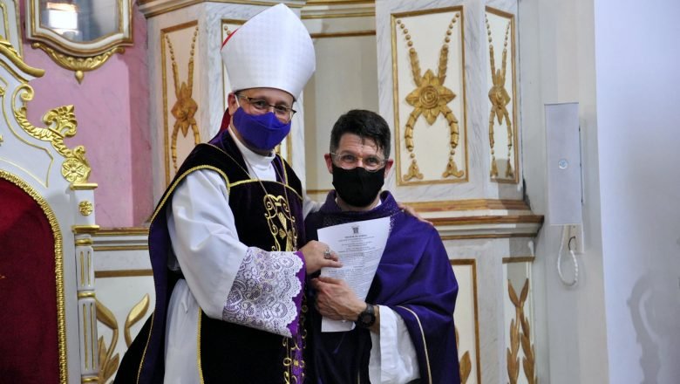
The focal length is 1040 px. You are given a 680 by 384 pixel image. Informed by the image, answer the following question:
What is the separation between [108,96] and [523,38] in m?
2.13

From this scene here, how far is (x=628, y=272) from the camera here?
16.3ft

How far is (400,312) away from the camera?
3.13m

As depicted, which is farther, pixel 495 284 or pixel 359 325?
pixel 495 284

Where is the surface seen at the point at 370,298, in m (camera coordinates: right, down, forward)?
(0.10, 0.33, 3.22)

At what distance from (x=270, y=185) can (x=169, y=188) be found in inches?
12.9

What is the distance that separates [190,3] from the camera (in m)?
5.05

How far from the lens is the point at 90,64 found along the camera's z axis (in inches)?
200

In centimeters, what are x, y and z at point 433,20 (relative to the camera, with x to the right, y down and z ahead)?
(46, -84, 507)

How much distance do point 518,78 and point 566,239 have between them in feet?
2.94

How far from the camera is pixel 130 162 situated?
17.0ft

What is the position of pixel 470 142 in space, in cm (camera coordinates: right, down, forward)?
(63, -24, 500)

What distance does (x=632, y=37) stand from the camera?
199 inches

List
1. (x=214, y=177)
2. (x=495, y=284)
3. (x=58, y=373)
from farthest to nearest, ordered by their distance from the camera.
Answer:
(x=495, y=284) → (x=58, y=373) → (x=214, y=177)

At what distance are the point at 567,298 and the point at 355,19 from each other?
1856mm

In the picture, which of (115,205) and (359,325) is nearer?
(359,325)

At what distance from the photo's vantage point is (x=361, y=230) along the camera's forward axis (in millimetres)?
3162

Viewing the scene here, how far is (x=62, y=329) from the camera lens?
3727 millimetres

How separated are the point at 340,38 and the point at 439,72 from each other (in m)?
0.78

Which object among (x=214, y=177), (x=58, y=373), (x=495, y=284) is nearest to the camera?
(x=214, y=177)

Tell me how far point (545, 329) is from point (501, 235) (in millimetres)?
618

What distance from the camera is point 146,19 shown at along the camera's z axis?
17.4 feet

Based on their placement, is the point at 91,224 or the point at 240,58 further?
the point at 91,224
